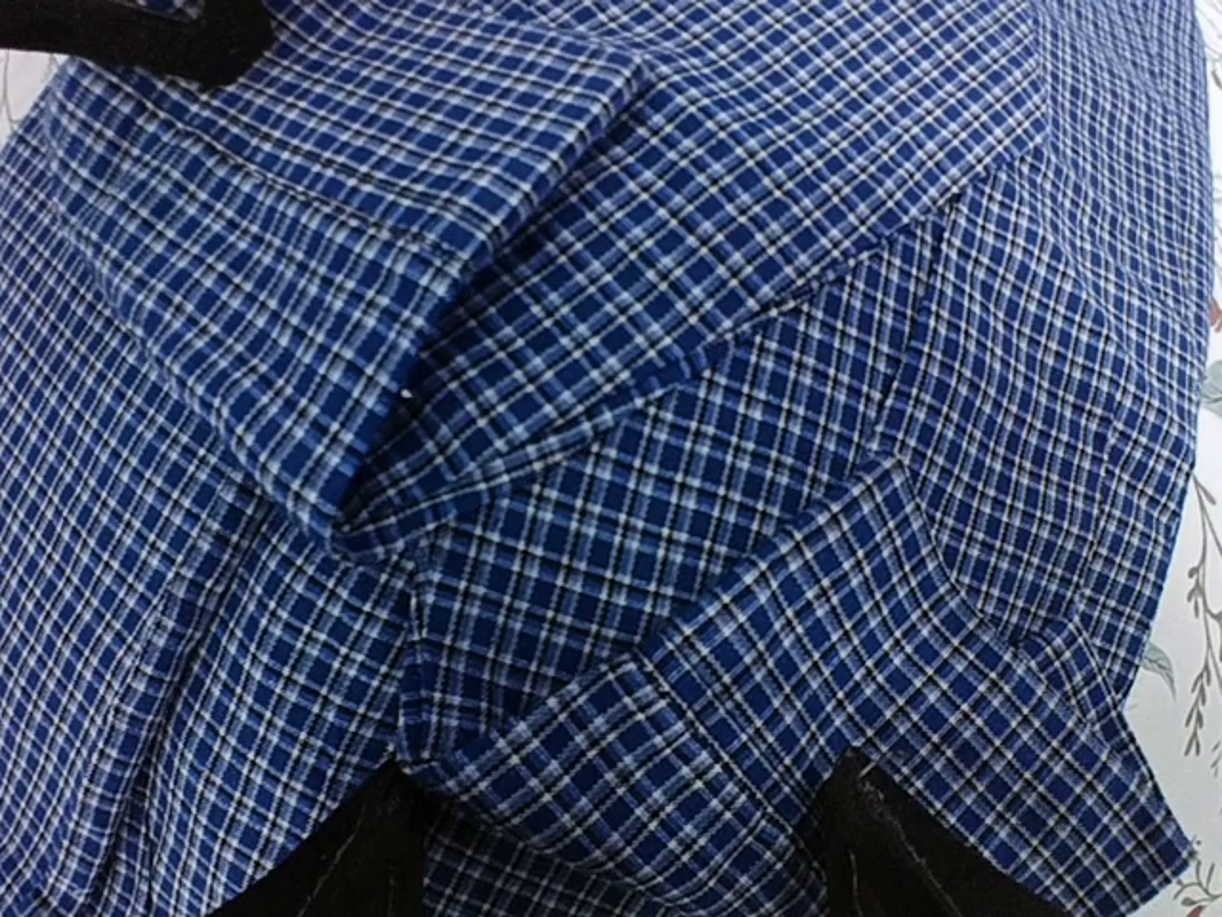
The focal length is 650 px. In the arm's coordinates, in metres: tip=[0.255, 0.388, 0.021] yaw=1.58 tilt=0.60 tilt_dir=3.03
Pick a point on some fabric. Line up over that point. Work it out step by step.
Fabric: pixel (608, 411)
Spot straight below the gripper: (623, 788)
Offset right in the picture ≈ -0.001 m
Offset up in the picture ≈ 0.059 m
Picture right, in the arm's axes = (cos(yaw), sin(yaw)) = (cos(1.58), sin(1.58)) = (-0.009, 1.000)
Picture up, in the arm's axes = (-sin(yaw), cos(yaw)) = (-1.000, -0.009)
Move = offset right × picture right + offset up × picture up = -0.001 × (-0.009, 1.000) + 0.059 × (-1.000, -0.009) = (-0.059, -0.002) m
New position = tip + move = (0.255, 0.388) + (-0.059, -0.002) = (0.196, 0.386) m
Length of the move = √((-0.059)² + (-0.002)²) = 0.059 m
Lined up to begin with (within 0.02 m)? 0.059 ≥ 0.02, so no
